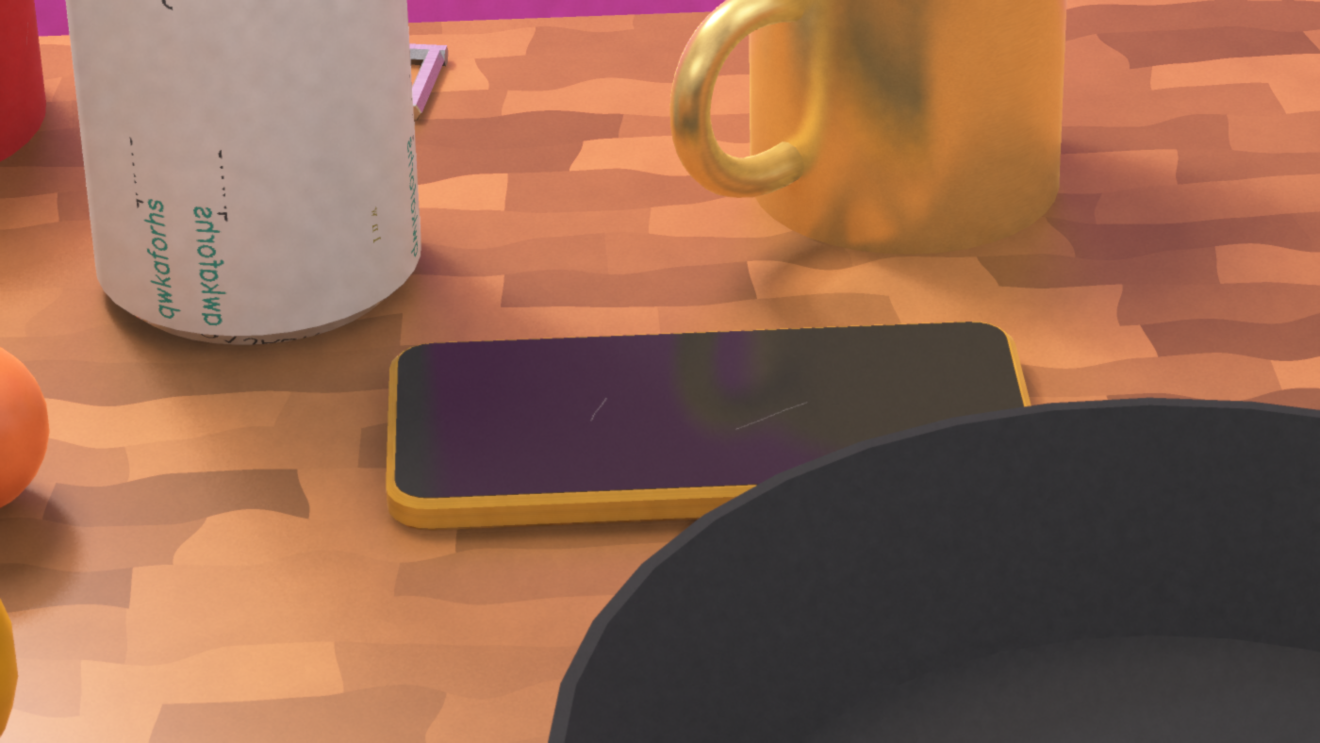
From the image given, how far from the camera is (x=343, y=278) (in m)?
0.871

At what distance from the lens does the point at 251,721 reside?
2.459 ft

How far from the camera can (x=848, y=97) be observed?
0.892 m

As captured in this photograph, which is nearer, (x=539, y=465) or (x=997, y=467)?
(x=997, y=467)

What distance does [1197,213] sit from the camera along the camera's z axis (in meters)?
0.925

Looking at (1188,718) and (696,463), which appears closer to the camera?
(1188,718)

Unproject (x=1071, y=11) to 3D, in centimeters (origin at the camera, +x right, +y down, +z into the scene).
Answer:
(11.4, -10.0, 102.6)

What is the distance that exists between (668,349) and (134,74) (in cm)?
13.8

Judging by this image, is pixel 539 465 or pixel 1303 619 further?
pixel 539 465

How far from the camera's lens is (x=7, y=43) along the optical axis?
37.46 inches

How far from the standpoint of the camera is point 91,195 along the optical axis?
2.881ft

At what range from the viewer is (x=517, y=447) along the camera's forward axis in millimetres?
822

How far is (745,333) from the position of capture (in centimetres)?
86.3

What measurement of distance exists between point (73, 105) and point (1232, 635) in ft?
1.241

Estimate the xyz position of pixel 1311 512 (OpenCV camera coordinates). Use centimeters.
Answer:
(13.4, 2.9, 75.7)

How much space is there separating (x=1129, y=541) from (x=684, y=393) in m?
0.124

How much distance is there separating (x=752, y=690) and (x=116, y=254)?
0.228m
